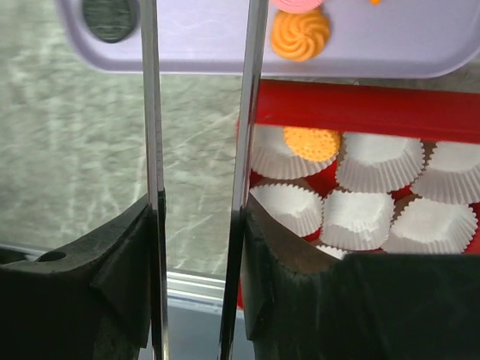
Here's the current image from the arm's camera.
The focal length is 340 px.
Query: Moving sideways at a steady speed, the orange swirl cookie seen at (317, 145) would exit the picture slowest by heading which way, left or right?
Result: left
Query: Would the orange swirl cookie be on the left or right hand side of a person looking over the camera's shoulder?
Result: right
